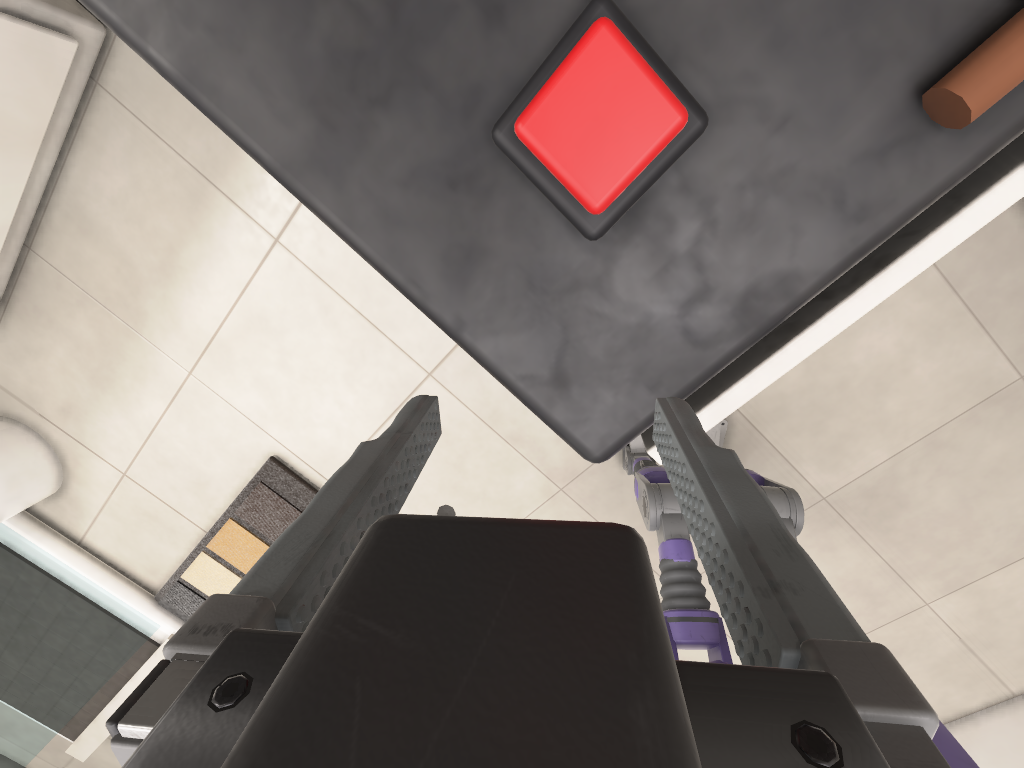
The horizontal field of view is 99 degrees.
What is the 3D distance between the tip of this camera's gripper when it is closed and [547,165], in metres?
0.110

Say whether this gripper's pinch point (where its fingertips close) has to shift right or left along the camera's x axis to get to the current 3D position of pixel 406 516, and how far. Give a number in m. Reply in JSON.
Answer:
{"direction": "left", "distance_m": 0.024}

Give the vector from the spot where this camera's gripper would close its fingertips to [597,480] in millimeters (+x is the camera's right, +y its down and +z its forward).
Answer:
(254, 289, 1202)

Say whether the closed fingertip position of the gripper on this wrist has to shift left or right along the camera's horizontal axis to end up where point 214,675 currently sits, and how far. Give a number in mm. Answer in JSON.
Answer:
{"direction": "left", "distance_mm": 50}

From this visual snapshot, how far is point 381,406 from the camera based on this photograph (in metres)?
1.356

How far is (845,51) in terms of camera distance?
18.6 centimetres

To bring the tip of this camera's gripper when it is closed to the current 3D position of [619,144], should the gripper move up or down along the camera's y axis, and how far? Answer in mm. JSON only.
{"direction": "up", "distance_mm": 112}

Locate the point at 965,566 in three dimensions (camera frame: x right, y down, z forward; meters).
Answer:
(1.386, 0.558, 1.341)

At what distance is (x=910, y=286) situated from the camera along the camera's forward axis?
1.073 metres

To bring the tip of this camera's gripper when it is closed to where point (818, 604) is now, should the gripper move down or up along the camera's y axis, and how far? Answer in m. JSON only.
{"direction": "down", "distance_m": 0.025}

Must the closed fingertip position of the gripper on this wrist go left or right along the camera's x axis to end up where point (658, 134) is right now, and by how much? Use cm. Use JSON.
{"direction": "right", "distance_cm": 4.8}

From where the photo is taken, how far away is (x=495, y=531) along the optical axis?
1.86 inches

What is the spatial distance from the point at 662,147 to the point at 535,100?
5.6cm

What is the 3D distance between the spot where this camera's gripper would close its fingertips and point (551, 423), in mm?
100

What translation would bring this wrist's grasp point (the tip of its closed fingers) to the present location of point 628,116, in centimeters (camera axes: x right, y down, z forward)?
(3.5, -12.1, 1.1)

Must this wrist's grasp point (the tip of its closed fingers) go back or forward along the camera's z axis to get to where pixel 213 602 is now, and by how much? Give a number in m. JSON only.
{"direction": "back", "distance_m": 0.092}

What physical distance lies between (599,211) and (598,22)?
0.224ft

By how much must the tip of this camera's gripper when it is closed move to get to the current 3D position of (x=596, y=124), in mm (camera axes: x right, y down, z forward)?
(23, -119, 13)

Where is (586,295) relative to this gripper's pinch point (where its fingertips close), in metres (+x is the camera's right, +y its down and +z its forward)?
(0.028, -0.060, 0.067)

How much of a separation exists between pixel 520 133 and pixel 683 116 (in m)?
0.066
